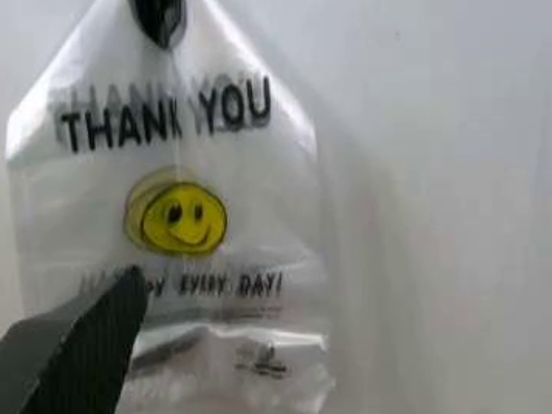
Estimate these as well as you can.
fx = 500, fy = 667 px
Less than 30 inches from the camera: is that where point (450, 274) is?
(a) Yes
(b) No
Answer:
a
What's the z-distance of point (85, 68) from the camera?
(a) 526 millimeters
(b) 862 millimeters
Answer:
a
